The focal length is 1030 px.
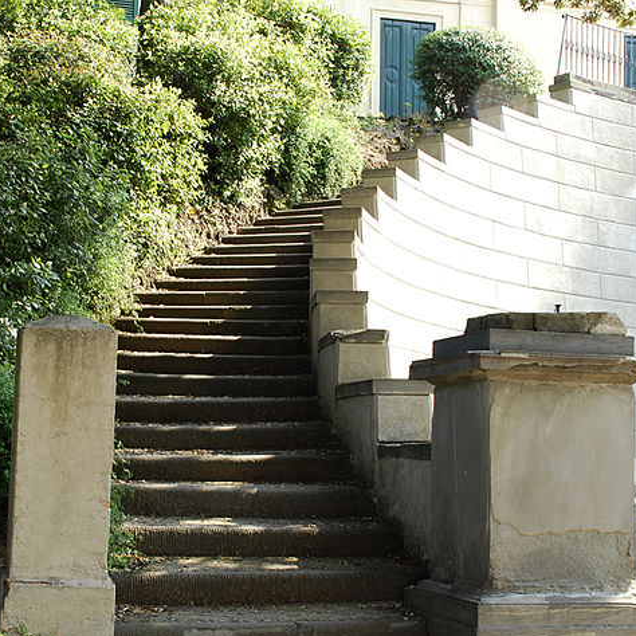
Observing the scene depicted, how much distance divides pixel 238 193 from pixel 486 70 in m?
4.97

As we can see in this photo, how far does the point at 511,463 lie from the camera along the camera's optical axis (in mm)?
4304

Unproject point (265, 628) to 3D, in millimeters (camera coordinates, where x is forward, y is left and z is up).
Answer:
(4463, 232, -1358)

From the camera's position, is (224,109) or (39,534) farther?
(224,109)

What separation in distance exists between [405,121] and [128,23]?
205 inches

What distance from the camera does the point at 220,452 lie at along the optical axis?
632cm

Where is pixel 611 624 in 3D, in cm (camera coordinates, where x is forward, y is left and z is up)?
(424, -123, -129)

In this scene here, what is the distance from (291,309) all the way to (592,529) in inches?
182

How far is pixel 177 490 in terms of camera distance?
559 cm

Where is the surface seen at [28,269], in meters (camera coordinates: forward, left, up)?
(7.44, 2.07, 0.35)

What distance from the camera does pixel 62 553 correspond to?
13.2ft

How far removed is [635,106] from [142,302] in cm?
755

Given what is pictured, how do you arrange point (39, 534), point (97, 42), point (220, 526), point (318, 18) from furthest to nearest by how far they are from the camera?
point (318, 18) → point (97, 42) → point (220, 526) → point (39, 534)

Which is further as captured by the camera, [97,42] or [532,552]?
[97,42]

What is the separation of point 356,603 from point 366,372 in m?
1.84

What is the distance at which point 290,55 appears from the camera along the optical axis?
1335 cm

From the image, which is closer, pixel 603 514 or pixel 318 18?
pixel 603 514

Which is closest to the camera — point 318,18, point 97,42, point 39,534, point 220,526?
point 39,534

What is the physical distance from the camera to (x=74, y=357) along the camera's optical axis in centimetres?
409

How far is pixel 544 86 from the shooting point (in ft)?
52.6

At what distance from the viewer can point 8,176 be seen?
7697 millimetres

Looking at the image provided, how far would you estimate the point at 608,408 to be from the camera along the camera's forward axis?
4439mm

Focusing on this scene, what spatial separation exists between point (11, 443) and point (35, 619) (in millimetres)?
829
